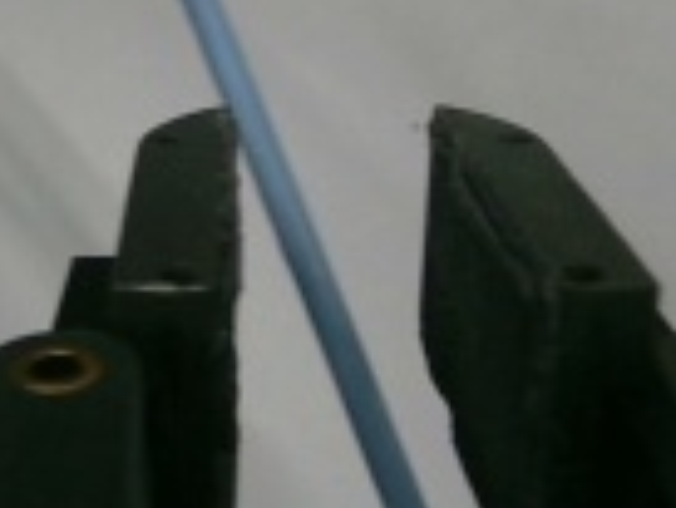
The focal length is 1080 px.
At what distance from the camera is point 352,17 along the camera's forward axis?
225mm

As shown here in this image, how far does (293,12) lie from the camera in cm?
22.5

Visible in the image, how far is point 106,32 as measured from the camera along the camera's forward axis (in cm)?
22.4

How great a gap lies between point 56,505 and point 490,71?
0.576ft

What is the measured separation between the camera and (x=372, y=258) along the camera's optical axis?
0.21 metres

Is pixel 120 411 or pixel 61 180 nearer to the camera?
pixel 120 411

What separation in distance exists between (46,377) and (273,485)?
123 mm

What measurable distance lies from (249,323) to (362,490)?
3.6cm

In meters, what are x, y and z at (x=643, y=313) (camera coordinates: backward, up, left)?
(-0.076, -0.004, -0.021)

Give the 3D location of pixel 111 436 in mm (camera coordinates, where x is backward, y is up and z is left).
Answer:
(-65, -11, 14)

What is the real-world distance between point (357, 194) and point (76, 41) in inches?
2.73

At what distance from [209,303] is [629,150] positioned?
0.506 feet

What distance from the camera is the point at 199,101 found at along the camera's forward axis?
218 mm

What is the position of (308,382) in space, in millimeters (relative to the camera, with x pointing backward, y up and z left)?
(-197, -23, 6)

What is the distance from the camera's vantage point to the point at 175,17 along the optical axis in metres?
0.23

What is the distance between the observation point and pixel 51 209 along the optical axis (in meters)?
0.21

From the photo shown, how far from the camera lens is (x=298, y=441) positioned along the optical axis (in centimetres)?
19.3

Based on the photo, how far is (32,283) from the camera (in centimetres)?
20.3

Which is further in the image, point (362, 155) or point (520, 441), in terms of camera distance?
point (362, 155)

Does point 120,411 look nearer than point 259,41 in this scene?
Yes

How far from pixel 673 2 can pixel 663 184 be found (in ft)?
0.14
